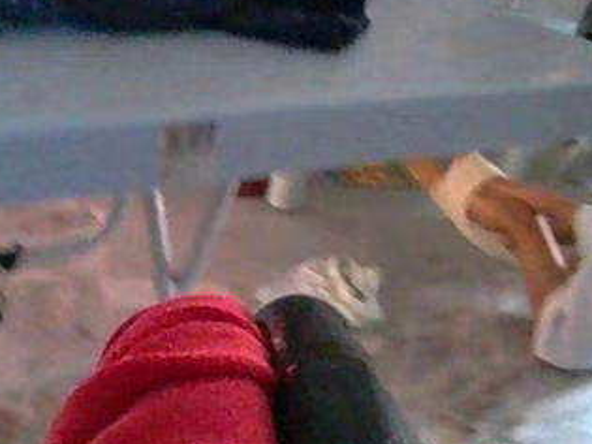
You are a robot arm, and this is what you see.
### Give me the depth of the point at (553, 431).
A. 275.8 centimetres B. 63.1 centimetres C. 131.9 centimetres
C. 131.9 centimetres

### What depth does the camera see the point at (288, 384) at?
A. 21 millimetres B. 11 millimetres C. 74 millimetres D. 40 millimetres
C. 74 millimetres

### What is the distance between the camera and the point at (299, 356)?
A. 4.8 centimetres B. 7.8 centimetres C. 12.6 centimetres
B. 7.8 centimetres

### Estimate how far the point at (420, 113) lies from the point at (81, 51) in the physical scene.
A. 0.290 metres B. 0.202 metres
B. 0.202 metres

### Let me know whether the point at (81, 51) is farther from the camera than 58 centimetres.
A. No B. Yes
A. No

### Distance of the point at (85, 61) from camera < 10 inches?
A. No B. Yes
A. No

